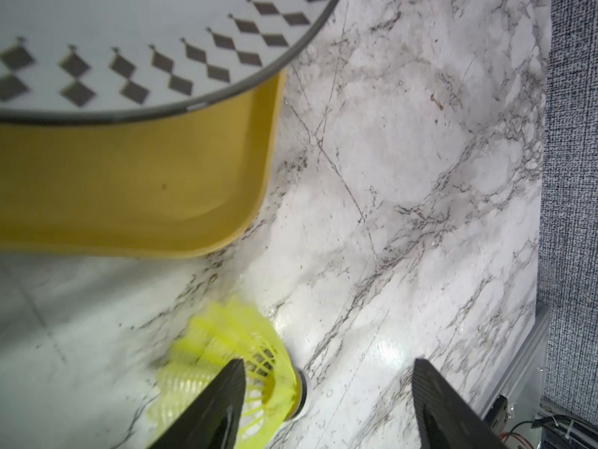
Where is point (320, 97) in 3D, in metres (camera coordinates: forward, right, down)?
(0.136, 0.012, -0.064)

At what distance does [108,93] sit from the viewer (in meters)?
0.068

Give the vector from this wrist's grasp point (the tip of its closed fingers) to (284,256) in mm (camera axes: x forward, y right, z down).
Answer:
(48, -17, -35)

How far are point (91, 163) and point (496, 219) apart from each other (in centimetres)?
35.0

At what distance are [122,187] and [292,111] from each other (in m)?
0.080

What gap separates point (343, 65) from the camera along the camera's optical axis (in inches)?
5.53

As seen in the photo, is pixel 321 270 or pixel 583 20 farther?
pixel 583 20

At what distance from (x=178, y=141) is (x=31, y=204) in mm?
48

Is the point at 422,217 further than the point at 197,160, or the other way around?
the point at 422,217

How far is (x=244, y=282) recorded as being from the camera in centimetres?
13.3

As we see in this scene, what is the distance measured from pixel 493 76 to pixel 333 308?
249mm

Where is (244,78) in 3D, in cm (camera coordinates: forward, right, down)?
(7.9, -1.6, -4.1)

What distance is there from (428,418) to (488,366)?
37.7 cm

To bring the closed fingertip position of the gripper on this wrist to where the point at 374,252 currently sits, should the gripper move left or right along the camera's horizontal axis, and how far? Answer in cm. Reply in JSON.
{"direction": "right", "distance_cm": 4.6}

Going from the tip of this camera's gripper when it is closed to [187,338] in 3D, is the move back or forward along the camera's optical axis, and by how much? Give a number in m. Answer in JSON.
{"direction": "forward", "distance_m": 0.030}

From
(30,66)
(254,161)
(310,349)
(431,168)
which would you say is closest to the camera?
(30,66)

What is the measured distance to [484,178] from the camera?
24.2 centimetres

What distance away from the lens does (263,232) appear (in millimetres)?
134

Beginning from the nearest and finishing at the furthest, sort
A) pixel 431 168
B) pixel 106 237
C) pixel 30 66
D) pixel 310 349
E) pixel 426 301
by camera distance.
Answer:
1. pixel 30 66
2. pixel 106 237
3. pixel 310 349
4. pixel 431 168
5. pixel 426 301

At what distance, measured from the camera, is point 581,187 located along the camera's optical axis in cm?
35.1

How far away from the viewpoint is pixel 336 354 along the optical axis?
0.577 feet

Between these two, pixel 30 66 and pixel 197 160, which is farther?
pixel 197 160

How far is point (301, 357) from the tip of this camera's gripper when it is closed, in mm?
72

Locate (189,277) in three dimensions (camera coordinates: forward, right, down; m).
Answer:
(0.120, -0.049, 0.023)

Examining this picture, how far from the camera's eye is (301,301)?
0.152 metres

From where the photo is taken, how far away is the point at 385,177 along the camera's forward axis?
0.171 m

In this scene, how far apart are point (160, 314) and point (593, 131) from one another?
0.547 meters
